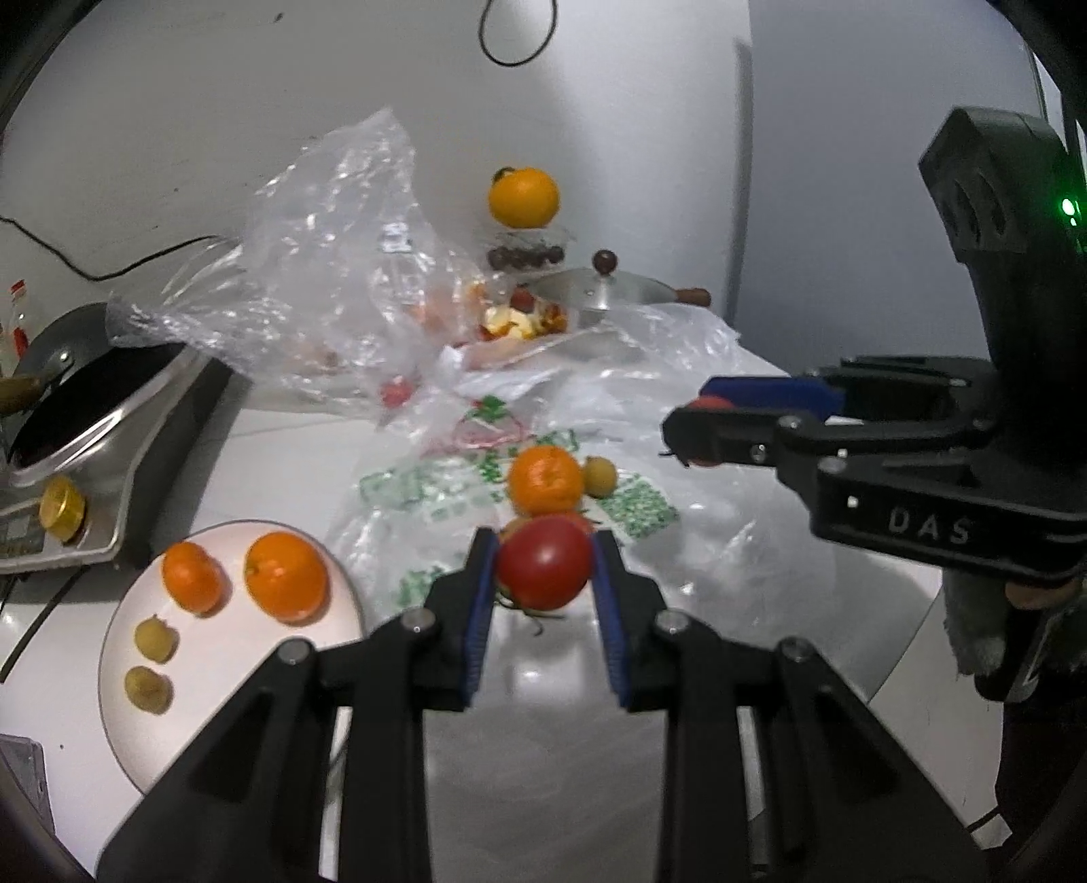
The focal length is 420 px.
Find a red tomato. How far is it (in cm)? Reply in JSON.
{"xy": [544, 569], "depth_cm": 10.3}
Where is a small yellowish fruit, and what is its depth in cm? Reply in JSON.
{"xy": [600, 476], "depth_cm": 25.6}
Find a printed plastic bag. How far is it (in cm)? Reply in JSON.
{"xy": [632, 507], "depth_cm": 25.8}
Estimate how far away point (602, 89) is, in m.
0.52
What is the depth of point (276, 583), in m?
0.16
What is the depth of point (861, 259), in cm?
40.2
